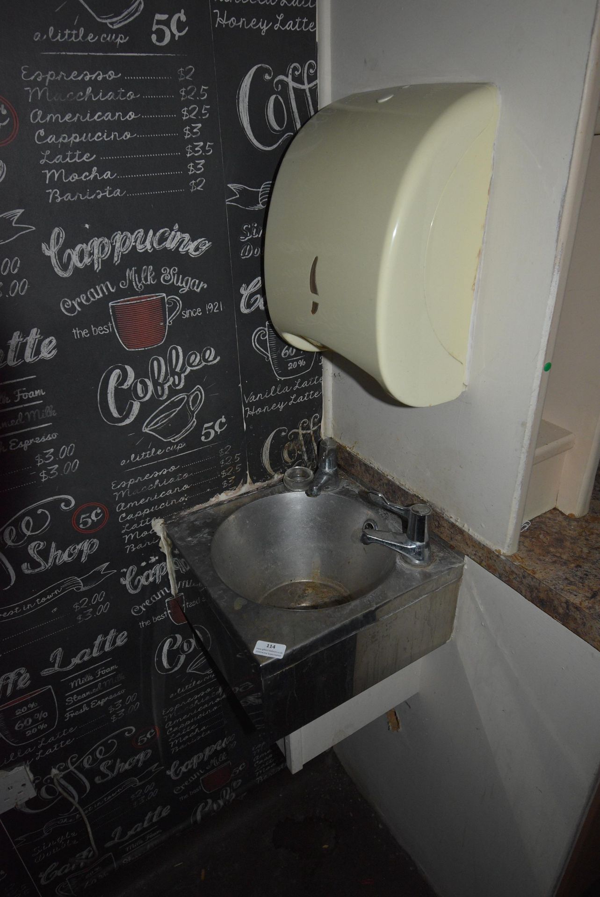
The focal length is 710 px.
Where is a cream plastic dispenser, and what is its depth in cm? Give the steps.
Position in the image: (385, 234)
Opposite edges: (366, 371), (407, 86)
Span in pixels = √((407 − 366)² + (371 − 86)²) = 288 px
Actual span ≈ 30.7 cm
Depth = focal length × actual span / span in pixels = 710 × 30.7 / 288 = 75.7 cm
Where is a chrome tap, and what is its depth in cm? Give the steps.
Position in the image: (401, 541)
Opposite edges: (368, 498), (430, 552)
Span in pixels = √((430 − 368)² + (552 − 498)²) = 82 px
Actual span ≈ 10.7 cm
Depth = focal length × actual span / span in pixels = 710 × 10.7 / 82 = 92.6 cm
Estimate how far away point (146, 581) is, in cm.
104.7
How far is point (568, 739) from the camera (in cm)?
84.4
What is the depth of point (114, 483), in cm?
96.0
